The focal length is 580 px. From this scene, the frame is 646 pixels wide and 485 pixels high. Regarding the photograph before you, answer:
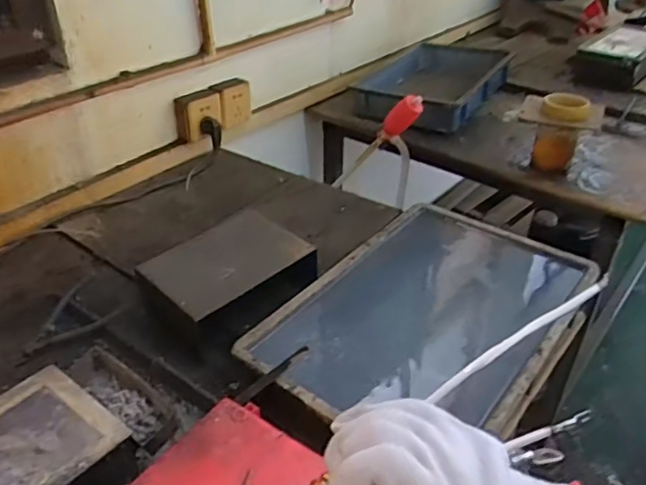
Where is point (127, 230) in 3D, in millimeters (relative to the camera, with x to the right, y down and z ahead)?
(-346, -20, 1027)

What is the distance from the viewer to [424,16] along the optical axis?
189.3cm

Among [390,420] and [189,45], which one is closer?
[390,420]

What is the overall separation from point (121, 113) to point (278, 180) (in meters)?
0.326

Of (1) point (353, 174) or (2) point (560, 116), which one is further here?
(1) point (353, 174)

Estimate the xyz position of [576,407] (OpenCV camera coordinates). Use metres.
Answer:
(0.762, 0.493, 1.745)

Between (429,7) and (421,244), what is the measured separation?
1.251 m

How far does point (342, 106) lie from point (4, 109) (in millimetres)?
817

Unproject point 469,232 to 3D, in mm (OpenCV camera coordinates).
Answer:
(228, -16, 906)

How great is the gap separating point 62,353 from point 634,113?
4.870ft

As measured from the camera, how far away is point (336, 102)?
4.965ft

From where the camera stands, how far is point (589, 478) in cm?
164.5

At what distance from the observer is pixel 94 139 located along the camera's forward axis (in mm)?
1075

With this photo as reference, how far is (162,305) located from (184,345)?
0.197ft

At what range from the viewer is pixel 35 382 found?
601mm

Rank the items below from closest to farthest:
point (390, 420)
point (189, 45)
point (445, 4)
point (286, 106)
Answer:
point (390, 420) < point (189, 45) < point (286, 106) < point (445, 4)

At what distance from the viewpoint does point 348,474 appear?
32.1 cm

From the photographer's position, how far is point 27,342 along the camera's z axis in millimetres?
765

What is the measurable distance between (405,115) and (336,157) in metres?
0.348

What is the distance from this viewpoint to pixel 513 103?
63.04 inches

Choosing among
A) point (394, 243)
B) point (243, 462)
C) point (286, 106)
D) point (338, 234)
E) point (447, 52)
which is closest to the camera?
point (243, 462)

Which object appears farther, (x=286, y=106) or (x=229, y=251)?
(x=286, y=106)

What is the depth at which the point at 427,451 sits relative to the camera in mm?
330
